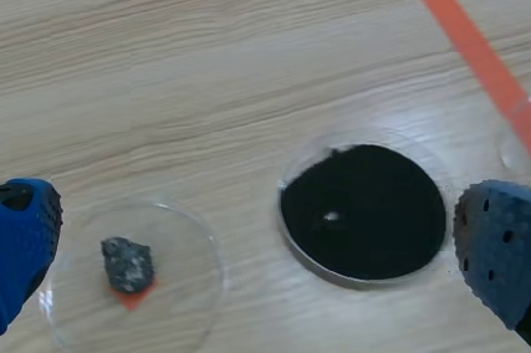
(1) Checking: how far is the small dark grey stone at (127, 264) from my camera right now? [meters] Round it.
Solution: ~0.24m
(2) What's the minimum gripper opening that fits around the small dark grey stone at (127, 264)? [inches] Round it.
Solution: ~1in
